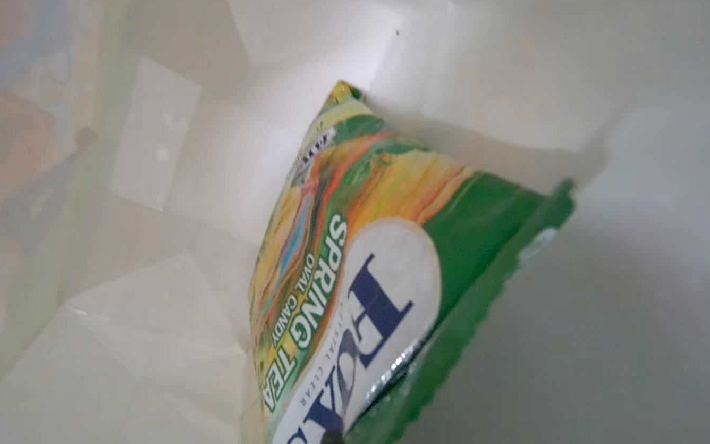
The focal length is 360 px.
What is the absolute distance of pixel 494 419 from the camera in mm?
117

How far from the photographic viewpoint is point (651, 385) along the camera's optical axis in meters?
0.092

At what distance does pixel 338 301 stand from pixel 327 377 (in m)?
0.020

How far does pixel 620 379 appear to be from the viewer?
0.096 metres

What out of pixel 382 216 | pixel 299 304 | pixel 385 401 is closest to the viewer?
pixel 385 401

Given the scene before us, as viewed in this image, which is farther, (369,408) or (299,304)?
(299,304)

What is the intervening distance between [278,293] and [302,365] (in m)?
0.036

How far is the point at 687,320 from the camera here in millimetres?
89

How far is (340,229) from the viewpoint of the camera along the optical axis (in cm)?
11.4

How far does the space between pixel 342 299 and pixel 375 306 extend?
15 mm

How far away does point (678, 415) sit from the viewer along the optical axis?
0.087m

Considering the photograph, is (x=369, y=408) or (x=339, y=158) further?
(x=339, y=158)

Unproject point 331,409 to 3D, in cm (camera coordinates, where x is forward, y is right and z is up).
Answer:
(9.1, -0.6, -4.6)

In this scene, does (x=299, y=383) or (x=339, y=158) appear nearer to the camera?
(x=299, y=383)

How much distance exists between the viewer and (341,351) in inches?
3.75

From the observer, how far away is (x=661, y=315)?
0.093m

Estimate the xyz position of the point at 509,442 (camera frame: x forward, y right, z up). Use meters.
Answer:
(0.112, 0.049, -0.066)

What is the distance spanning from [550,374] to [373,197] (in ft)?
0.242

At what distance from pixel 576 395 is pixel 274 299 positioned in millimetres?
104

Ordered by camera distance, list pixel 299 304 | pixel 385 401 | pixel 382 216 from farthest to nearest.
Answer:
pixel 299 304
pixel 382 216
pixel 385 401

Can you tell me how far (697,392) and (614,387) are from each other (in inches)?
0.65

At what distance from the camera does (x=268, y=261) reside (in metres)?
0.157

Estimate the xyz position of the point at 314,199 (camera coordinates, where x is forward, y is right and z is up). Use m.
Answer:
(0.137, -0.016, 0.007)
